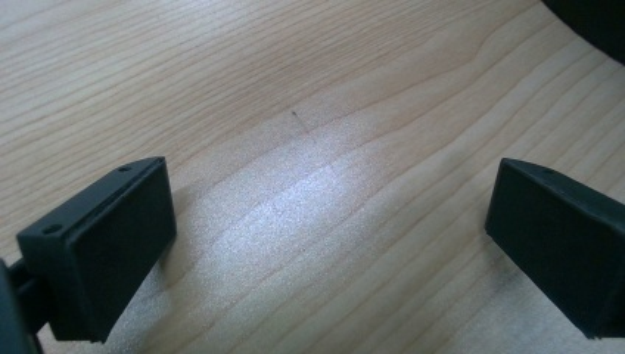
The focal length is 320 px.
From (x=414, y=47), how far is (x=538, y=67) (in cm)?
5.1

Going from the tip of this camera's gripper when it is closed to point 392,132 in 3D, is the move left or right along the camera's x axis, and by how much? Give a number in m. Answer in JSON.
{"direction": "right", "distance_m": 0.024}

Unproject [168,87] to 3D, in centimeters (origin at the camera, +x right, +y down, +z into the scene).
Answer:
(-5.1, -3.2, 11.3)

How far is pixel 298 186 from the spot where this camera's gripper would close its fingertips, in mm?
13

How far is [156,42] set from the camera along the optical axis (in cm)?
12.0

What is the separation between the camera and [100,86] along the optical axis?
11.1cm

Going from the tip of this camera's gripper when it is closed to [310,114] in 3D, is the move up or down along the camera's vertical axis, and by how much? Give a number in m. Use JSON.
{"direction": "up", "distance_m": 0.017}

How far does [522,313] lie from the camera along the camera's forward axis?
0.307 feet

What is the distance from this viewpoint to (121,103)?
109 millimetres

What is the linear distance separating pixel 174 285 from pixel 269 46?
9.0 centimetres

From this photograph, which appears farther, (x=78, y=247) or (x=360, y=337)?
(x=360, y=337)

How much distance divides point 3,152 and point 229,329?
90 mm

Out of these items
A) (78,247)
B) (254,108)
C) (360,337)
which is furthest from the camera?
(254,108)

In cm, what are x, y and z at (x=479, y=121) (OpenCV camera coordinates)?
(6.1, -2.0, 11.7)

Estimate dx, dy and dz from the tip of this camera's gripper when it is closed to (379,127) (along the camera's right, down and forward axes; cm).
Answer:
(1.9, -1.3, 0.5)

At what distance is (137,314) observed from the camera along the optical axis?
3.41 inches

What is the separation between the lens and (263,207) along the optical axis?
0.100m

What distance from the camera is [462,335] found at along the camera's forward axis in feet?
0.296

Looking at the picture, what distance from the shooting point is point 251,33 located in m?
0.125

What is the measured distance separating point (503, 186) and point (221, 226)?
0.260ft

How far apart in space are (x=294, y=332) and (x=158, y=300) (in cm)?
3.9

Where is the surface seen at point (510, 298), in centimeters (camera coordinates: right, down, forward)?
(5.9, 3.6, 9.5)

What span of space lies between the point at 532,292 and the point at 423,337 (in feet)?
0.122

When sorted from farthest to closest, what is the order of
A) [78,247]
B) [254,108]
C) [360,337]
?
[254,108]
[360,337]
[78,247]

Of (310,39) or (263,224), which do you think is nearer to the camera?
(263,224)

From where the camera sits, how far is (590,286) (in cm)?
6.2

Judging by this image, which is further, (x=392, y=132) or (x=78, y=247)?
(x=392, y=132)
